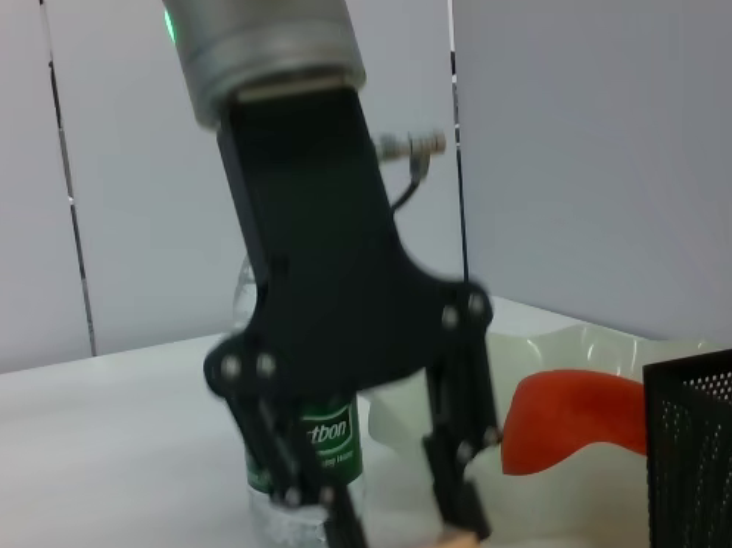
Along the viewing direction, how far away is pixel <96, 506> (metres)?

0.508 m

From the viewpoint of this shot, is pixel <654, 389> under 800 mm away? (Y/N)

Y

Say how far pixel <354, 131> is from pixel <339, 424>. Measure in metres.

0.198 m

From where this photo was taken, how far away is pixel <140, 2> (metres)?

0.837 m

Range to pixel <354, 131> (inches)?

10.6 in

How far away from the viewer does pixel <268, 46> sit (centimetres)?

25.3 cm

